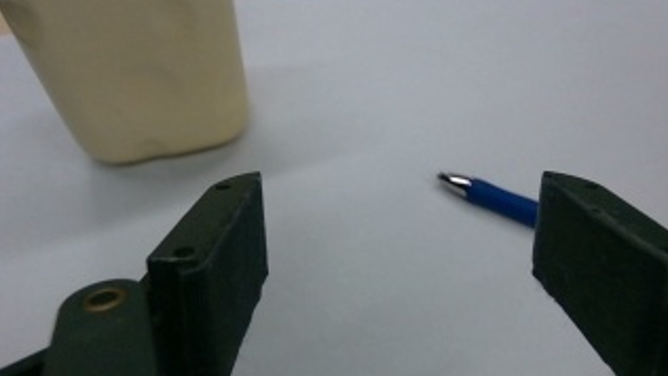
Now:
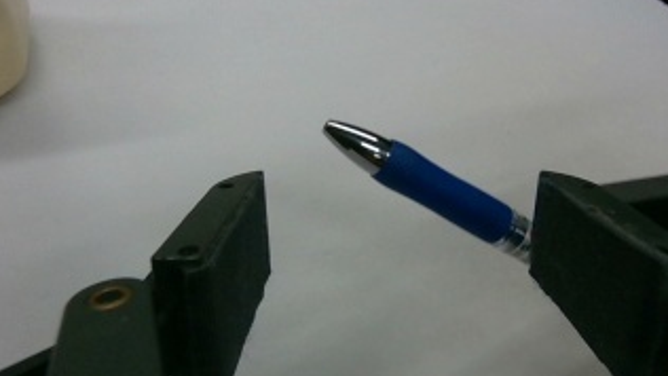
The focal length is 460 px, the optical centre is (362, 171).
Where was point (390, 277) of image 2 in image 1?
hidden
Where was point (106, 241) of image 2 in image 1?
[337, 237]
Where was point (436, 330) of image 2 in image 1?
hidden
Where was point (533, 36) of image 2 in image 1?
[653, 20]
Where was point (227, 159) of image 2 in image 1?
[406, 166]
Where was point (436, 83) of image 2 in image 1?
[566, 79]
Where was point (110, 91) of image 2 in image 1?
[305, 121]
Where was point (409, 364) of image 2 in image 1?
hidden
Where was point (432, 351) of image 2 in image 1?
hidden
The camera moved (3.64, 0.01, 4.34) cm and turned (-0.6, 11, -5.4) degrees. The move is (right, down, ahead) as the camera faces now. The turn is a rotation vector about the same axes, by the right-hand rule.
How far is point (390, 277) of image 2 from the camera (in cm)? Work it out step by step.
Same point in image 1: hidden, so can't triangulate
Depth by eye ≈ 18.3 cm
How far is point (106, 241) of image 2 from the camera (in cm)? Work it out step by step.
Same point in image 1: (337, 237)
Lens distortion: small
Corrected for the turn = (337, 237) rotated by (0.6, -11, 5.4) degrees = (240, 227)
Shift in x = 240 - 106 = 134 px
Pixels from centre = 240 - 362 = -122 px
Depth = (focal length × move right - pixels from centre × move ahead) / shift = (460 × 3.64 - (-122) × 4.34) / 134 = (1674.4 - (-529.48)) / 134 = 2203.88 / 134 = 16.4 cm
